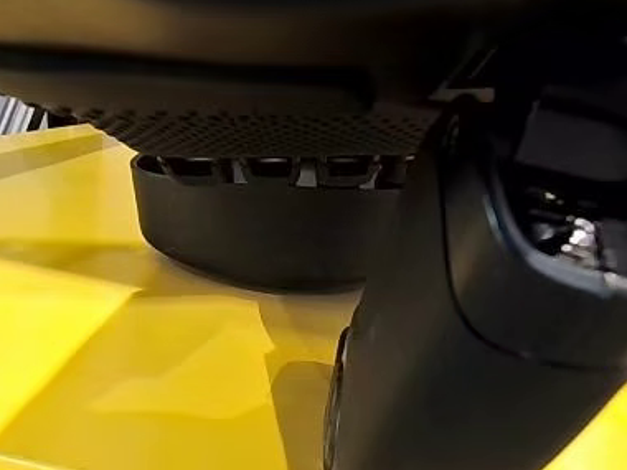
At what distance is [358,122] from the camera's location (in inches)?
2.88

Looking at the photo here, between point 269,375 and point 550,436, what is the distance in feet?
0.273

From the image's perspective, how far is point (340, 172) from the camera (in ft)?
0.363

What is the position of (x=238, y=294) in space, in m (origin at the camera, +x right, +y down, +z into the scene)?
(-0.027, 0.022, 0.179)

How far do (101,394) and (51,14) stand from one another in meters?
0.091

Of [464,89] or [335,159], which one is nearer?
[464,89]

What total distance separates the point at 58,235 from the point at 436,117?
0.184 meters

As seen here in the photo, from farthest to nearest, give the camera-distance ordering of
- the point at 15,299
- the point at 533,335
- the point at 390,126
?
the point at 15,299
the point at 390,126
the point at 533,335

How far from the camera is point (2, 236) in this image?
7.70 inches

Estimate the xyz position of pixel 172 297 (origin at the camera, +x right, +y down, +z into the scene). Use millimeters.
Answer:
(-47, 22, 168)

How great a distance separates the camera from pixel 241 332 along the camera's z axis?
0.497 feet

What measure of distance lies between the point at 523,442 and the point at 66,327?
124 millimetres

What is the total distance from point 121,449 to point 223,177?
0.211 ft

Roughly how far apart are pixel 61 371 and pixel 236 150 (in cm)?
7.5

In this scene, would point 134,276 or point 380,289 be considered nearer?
point 380,289

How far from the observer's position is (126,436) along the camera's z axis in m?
0.106

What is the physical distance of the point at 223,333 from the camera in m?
0.149

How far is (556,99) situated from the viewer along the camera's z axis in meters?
0.051

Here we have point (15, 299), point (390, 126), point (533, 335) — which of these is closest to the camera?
point (533, 335)

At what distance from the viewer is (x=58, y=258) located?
0.605ft

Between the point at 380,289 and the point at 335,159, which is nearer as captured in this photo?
the point at 380,289

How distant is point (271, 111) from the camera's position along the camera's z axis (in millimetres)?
69

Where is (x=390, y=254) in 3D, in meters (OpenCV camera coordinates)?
(0.010, 0.003, 0.066)
